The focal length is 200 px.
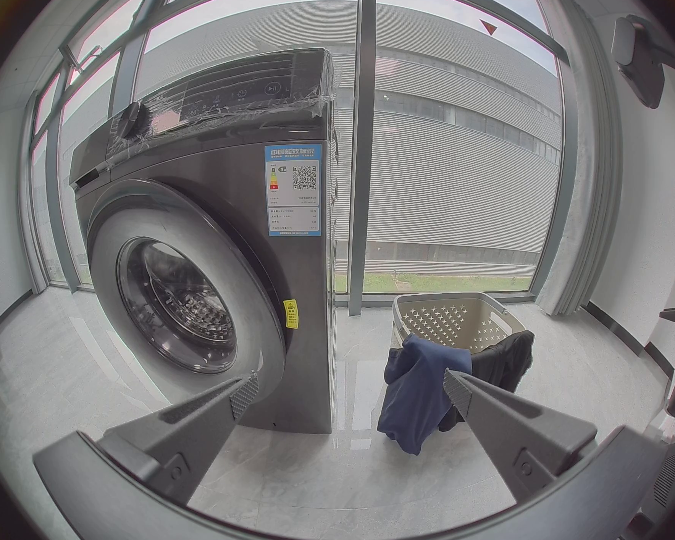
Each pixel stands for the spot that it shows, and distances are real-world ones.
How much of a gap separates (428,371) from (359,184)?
2.388 feet

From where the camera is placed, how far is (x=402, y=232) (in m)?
1.042

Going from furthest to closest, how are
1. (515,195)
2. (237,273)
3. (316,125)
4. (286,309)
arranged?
1. (515,195)
2. (286,309)
3. (237,273)
4. (316,125)

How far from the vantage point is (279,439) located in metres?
0.471

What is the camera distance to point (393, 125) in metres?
0.819

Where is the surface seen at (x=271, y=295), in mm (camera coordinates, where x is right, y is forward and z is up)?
(-92, 270, -35)

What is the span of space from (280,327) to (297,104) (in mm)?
267

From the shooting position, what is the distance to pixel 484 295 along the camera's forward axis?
589mm

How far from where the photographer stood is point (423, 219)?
3.316 feet

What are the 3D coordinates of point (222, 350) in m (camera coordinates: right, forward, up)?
(-0.257, 0.388, -0.178)

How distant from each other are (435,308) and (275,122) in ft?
2.154

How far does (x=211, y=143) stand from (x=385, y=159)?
2.910 ft

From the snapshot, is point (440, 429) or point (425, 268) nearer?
point (440, 429)

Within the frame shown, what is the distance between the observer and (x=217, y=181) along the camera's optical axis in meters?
0.217

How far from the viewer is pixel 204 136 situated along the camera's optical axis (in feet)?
0.622

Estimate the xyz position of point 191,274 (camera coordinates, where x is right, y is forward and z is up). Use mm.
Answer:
(-315, 372, -9)

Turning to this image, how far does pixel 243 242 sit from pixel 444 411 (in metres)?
0.523

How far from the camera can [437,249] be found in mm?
1084

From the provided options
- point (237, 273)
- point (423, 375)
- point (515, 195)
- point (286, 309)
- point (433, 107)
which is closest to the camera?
point (237, 273)

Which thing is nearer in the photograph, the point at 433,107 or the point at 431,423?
the point at 431,423

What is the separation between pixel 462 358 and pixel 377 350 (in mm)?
525

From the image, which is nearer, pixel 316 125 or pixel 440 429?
pixel 316 125

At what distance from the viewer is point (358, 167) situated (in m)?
0.767
